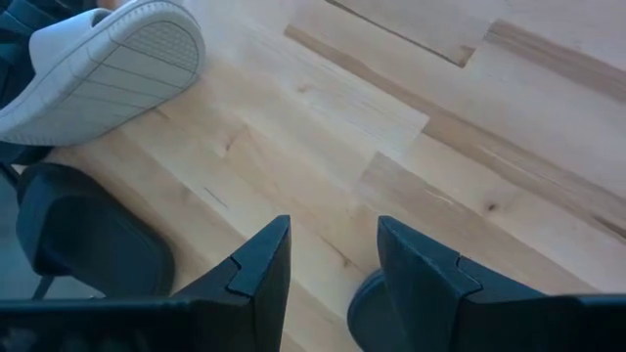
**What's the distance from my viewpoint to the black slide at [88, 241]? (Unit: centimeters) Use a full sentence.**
The distance between the lens and the black slide at [88, 241] is 32.6 centimeters.

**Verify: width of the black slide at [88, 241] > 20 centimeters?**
no

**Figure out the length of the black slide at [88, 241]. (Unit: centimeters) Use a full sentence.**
In real life, the black slide at [88, 241] is about 16.6 centimeters long.

